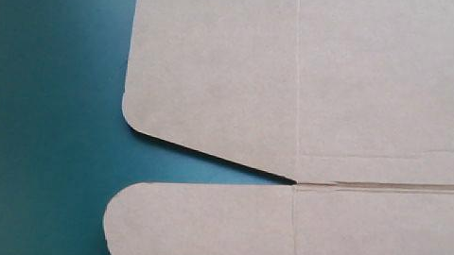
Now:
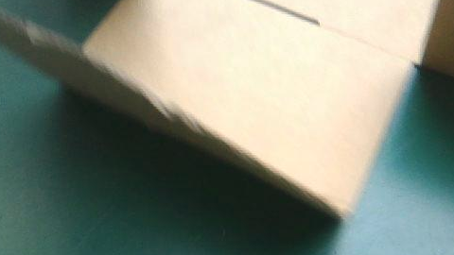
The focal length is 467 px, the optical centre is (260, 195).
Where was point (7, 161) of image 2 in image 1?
[6, 162]
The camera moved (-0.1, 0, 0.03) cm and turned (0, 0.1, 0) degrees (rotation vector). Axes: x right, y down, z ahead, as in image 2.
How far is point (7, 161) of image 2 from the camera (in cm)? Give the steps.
Same point in image 1: (6, 162)
Lens distortion: small
Corrected for the turn = (6, 162) rotated by (0, -0.1, 0) degrees = (5, 162)
Parallax in x = 5 - 7 = -2 px, too small to triangulate
Depth by eye: about 25.6 cm
